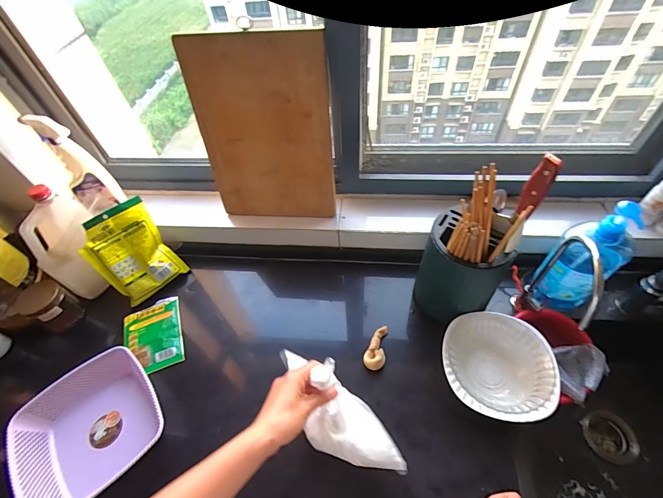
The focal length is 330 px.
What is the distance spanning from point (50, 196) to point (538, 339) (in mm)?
980

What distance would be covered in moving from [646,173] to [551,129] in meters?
0.22

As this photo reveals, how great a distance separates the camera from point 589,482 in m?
0.69

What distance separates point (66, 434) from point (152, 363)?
18.8cm

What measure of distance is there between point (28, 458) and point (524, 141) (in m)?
1.16

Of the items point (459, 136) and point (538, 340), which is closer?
point (538, 340)

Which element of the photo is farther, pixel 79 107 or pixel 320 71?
pixel 79 107

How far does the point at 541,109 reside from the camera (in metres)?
0.69

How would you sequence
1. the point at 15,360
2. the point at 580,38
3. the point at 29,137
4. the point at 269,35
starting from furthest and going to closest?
the point at 15,360 → the point at 29,137 → the point at 580,38 → the point at 269,35

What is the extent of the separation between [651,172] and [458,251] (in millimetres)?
521

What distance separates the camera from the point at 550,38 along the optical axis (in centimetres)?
62.9

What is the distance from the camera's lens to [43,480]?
0.57 m

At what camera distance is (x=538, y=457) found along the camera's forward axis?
72.6 centimetres

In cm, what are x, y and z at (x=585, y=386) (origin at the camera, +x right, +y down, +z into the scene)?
(49.6, 26.8, 64.0)

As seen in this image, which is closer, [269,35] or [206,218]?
[269,35]

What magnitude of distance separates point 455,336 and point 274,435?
1.287 ft

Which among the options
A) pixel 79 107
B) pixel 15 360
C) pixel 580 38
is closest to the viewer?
pixel 580 38

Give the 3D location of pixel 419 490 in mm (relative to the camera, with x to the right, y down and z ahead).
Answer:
(143, 394, 536)

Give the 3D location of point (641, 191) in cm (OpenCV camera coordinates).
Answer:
(66.8, -12.4, 70.7)

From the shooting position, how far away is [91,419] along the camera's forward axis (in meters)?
0.65

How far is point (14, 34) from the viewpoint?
0.59 m

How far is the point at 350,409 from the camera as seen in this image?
0.50m

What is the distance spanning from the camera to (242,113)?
639 millimetres
